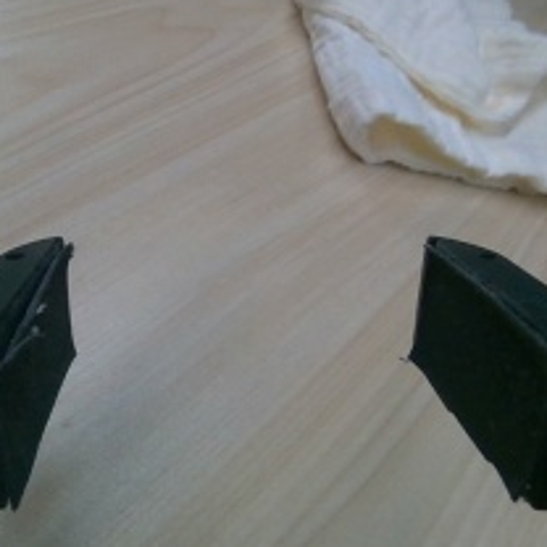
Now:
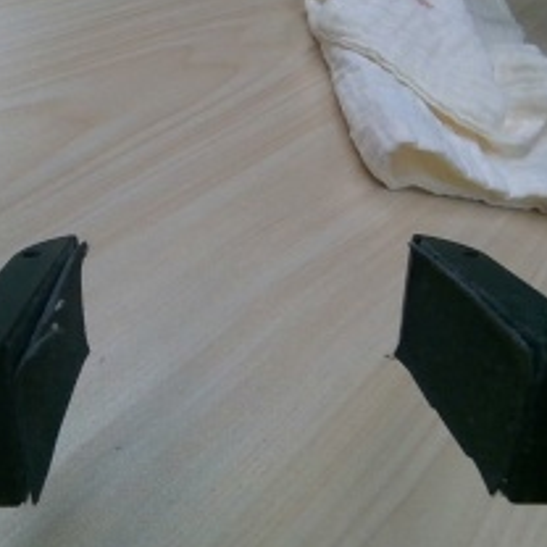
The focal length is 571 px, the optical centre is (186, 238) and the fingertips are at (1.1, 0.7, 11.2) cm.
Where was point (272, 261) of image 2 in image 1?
[240, 234]
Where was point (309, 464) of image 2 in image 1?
[268, 444]
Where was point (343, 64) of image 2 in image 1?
[323, 32]
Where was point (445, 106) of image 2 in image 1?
[427, 79]
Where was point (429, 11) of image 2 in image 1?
out of view
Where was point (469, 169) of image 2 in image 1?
[448, 145]
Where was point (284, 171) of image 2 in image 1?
[257, 140]
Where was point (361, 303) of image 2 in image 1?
[331, 280]
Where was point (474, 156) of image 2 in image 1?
[454, 132]
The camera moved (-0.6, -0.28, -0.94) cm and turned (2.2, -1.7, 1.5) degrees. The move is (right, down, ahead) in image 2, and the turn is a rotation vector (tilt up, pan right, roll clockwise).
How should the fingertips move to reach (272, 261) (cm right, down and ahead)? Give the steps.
Match in image 1: (240, 234)
Lens distortion: small
Corrected for the turn = (240, 234) rotated by (-2.2, 1.7, -1.5) degrees = (257, 254)
Parallax in x = 257 - 272 = -15 px
Pixels from centre = 257 - 186 = 71 px
Depth = (focal length * move right - pixels from centre * move ahead) / parallax = (571 * (-0.6) - 71 * (-0.94)) / (-15) = (-342.6 - (-66.74)) / (-15) = -275.86 / (-15) = 18.4 cm
Right of the camera = (x - centre x) * depth / focal length = (272 - 186) * 18.4 / 571 = 2.8 cm
Down from the camera = (y - centre y) * depth / focal length = (261 - 238) * 18.4 / 571 = 0.7 cm
Offset = (right, down, depth) - fingertips = (2.8, 0.7, 18.4) - (1.1, 0.7, 11.2) = (1.7, 0.0, 7.2) cm
If I closed now, would that point be between the fingertips? no
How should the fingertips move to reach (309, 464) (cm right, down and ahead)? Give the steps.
Match in image 1: (268, 444)
Lens distortion: small
Corrected for the turn = (268, 444) rotated by (-2.2, 1.7, -1.5) degrees = (292, 468)
Parallax in x = 292 - 309 = -17 px
Pixels from centre = 292 - 186 = 106 px
Depth = (focal length * move right - pixels from centre * move ahead) / parallax = (571 * (-0.6) - 106 * (-0.94)) / (-17) = (-342.6 - (-99.64)) / (-17) = -242.96 / (-17) = 14.3 cm
Right of the camera = (x - centre x) * depth / focal length = (309 - 186) * 14.3 / 571 = 3.1 cm
Down from the camera = (y - centre y) * depth / focal length = (464 - 238) * 14.3 / 571 = 5.7 cm
Offset = (right, down, depth) - fingertips = (3.1, 5.7, 14.3) - (1.1, 0.7, 11.2) = (2.0, 5.0, 3.1) cm
If I closed now, would that point be between the fingertips? no
